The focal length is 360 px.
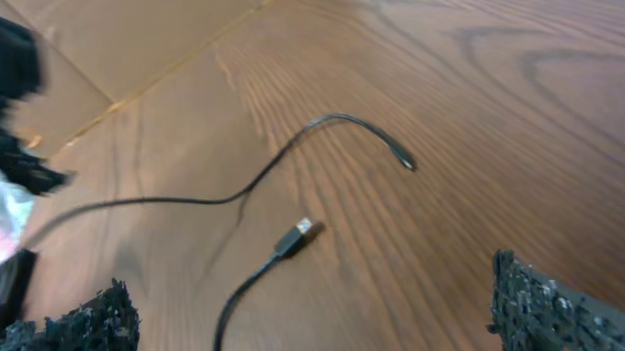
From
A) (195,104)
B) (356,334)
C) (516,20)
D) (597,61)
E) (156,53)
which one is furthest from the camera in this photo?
(156,53)

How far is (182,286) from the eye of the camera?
13.58 inches

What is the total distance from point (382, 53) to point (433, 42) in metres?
0.061

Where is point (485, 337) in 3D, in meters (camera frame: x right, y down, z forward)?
(0.100, 0.093, 0.209)

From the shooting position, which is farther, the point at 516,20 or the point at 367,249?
the point at 516,20

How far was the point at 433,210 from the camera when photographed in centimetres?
27.8

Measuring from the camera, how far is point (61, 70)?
2.331ft

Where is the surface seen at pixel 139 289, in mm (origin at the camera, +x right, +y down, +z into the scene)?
(-182, 120, 370)

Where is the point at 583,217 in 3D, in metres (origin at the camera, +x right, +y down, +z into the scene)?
(0.169, 0.026, 0.228)

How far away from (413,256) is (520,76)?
0.196 metres

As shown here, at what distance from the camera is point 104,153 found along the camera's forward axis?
2.160 ft

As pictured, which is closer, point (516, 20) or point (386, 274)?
point (386, 274)

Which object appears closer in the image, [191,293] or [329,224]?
[329,224]

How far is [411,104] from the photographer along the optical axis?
364 millimetres

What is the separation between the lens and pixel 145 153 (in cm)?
57.6

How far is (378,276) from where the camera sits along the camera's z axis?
263 mm

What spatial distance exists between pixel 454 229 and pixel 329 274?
99 mm

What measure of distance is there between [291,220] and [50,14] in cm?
66.8

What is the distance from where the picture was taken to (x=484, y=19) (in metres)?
0.401

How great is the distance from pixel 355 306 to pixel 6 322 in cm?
44.1

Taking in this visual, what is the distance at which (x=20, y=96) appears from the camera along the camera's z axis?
8.5 centimetres

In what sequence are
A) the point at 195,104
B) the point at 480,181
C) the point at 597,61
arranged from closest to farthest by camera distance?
the point at 480,181, the point at 597,61, the point at 195,104

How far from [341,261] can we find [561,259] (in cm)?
14.3
